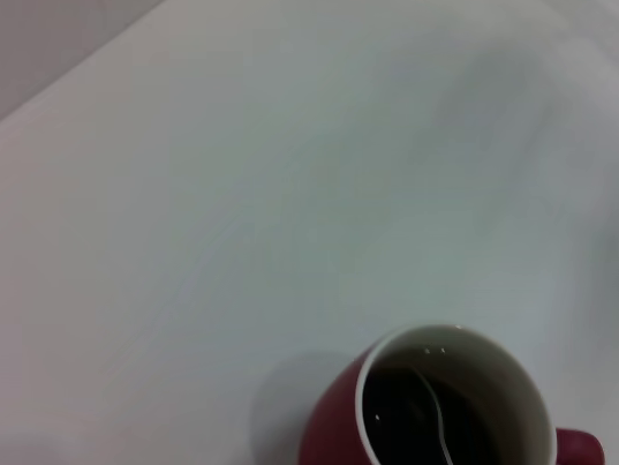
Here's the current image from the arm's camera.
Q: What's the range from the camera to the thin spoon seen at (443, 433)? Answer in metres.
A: 0.317
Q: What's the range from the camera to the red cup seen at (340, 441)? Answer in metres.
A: 0.261
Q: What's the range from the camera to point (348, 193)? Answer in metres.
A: 0.425
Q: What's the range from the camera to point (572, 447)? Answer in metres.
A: 0.278
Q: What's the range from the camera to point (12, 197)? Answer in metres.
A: 0.374
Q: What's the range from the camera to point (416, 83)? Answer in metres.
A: 0.496
